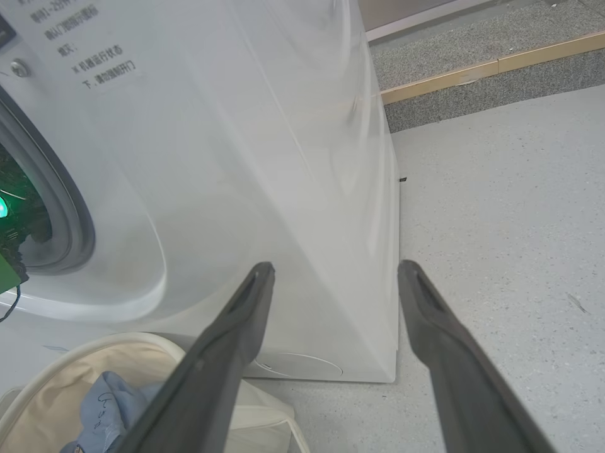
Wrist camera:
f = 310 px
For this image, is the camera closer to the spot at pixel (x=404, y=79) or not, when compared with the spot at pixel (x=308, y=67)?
No.

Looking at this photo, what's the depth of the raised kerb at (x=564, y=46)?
Maybe 59.7 cm.

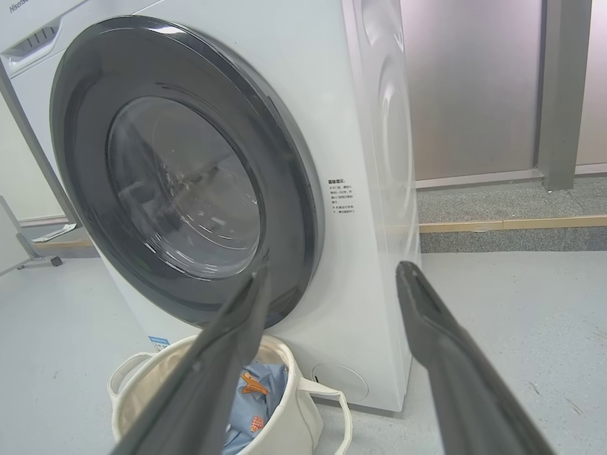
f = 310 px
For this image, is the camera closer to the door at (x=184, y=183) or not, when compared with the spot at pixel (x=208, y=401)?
No.

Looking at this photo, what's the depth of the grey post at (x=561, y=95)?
Maybe 93.1 cm.

